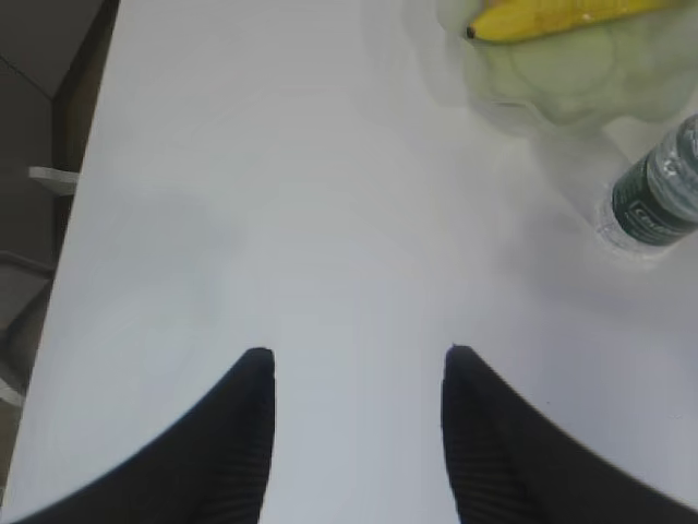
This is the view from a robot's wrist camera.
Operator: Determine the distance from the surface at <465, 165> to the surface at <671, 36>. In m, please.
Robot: Around 0.212 m
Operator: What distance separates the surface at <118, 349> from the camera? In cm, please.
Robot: Around 43.2 cm
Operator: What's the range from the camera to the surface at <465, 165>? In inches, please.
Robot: Around 18.0 in
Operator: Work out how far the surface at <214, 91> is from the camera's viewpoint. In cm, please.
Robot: Around 49.7 cm
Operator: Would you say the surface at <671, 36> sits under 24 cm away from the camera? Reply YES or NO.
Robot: NO
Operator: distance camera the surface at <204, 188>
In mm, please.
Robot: Around 469 mm
